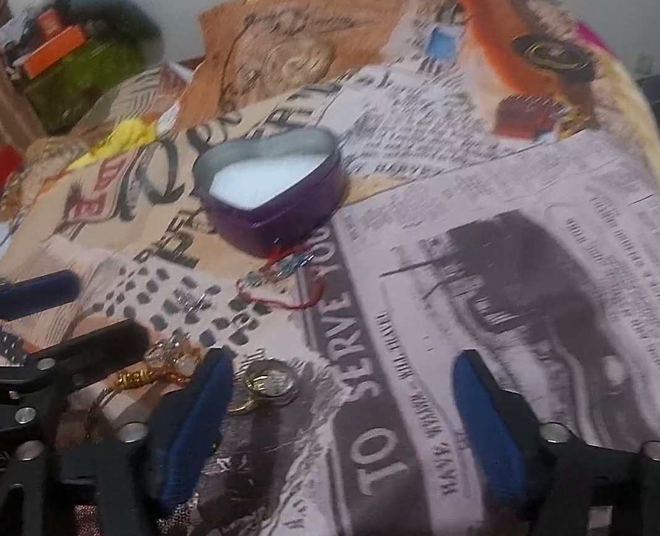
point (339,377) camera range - 0.152 metres
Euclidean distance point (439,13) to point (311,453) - 0.786 metres
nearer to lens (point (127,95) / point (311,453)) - Point (311,453)
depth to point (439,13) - 0.614 metres
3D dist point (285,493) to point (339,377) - 0.055 metres
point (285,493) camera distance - 0.108 metres
